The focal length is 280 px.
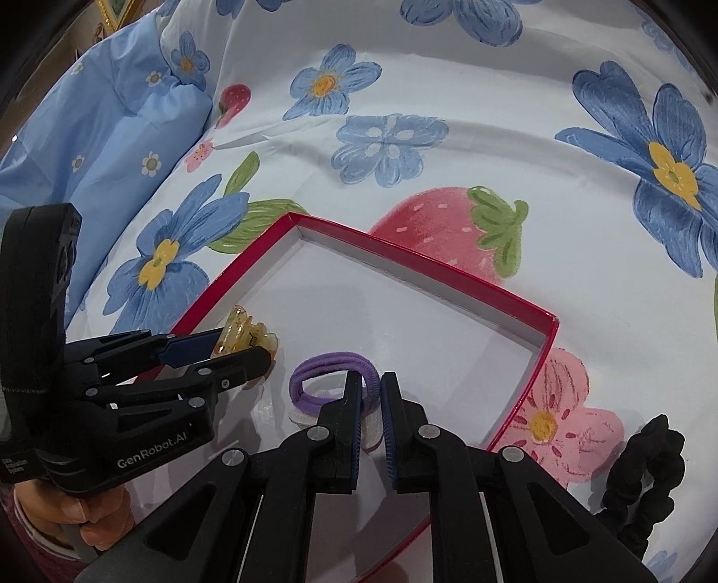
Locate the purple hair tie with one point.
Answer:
(332, 372)

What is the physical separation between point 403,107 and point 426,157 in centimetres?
8.2

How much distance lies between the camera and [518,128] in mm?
165

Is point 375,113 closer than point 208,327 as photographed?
No

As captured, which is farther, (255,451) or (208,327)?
(208,327)

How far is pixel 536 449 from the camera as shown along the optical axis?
0.10 meters

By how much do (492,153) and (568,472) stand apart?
0.721 ft

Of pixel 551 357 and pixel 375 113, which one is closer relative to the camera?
pixel 551 357

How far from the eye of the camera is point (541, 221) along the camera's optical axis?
14.5 cm

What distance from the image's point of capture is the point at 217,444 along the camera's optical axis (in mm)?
145

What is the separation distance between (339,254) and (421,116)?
15.2 cm

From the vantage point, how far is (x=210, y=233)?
0.839 feet

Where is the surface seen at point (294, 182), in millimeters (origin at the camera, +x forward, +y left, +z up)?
(258, 72, 130)

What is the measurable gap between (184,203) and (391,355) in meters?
0.38

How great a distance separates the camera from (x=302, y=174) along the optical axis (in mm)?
258

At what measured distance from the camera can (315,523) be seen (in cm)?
10.4

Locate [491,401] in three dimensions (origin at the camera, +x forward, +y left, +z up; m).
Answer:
(0.114, -0.059, -0.043)

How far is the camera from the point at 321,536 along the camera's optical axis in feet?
0.33
